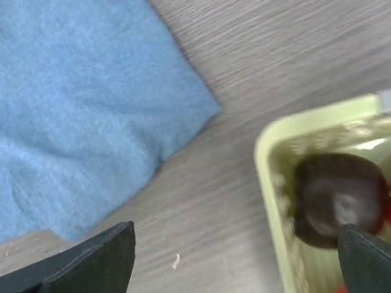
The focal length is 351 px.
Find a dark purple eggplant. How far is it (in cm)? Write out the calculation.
Position in the image: (339, 198)
Endpoints: (296, 199), (388, 202)
Apparent span = sqrt((388 - 296)^2 + (202 - 199)^2) = 92 px
Physical span: about 5.3 cm
Distance = focal length * physical span / apparent span = 351 * 5.3 / 92 = 20.2 cm
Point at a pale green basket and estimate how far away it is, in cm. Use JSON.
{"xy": [271, 149], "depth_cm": 18.1}
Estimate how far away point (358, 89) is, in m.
0.251
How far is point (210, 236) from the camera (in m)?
0.270
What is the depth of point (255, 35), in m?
0.263
